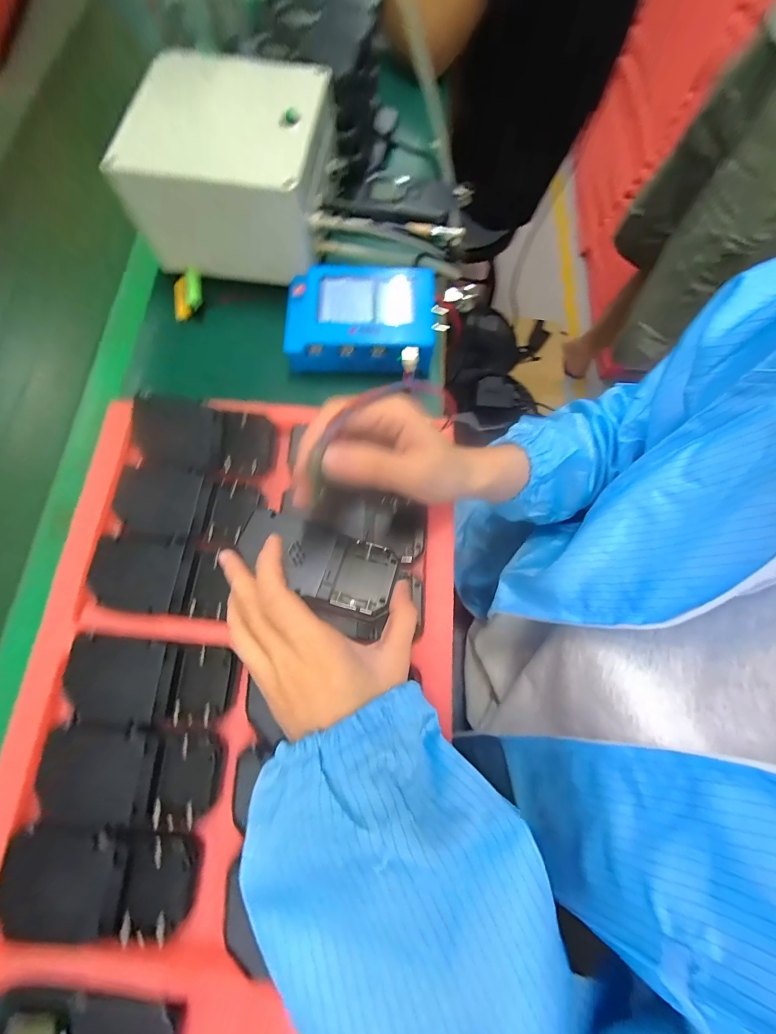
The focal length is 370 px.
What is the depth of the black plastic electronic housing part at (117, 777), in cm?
25.1
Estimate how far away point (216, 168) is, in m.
0.316
